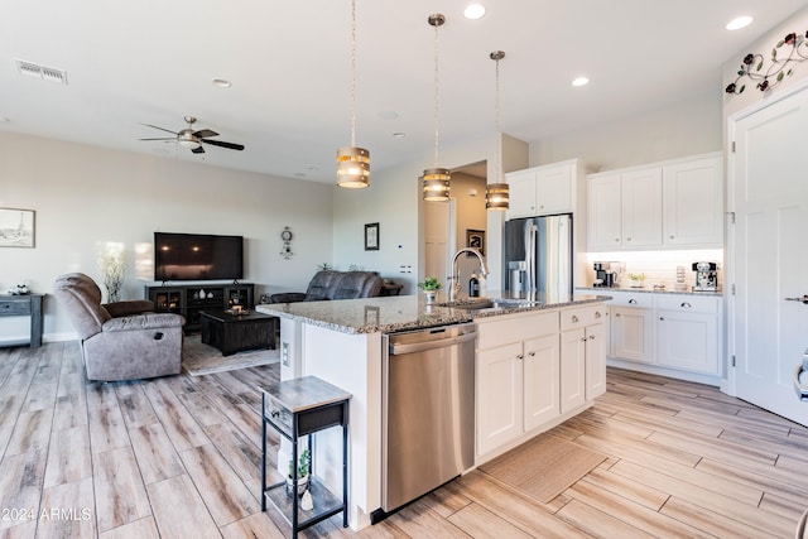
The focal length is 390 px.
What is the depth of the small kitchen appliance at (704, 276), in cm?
405.5
